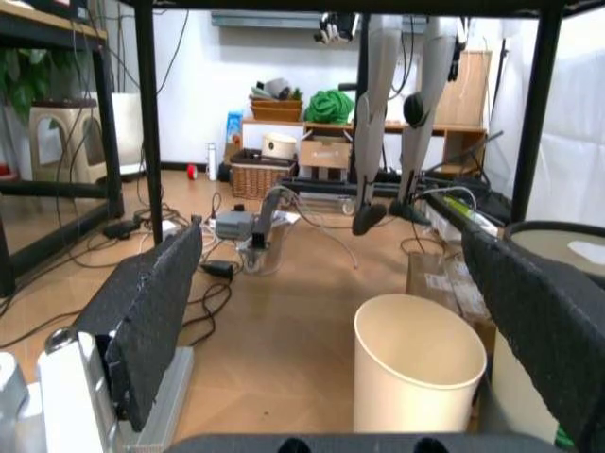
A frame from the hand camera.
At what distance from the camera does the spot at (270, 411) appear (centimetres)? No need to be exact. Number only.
75

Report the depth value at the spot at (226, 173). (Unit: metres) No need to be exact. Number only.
2.44

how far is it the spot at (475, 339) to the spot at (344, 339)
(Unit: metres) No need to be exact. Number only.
0.48

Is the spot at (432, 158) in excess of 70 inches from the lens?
Yes

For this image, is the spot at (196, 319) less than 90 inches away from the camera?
Yes

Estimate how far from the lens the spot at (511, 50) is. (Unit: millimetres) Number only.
1944

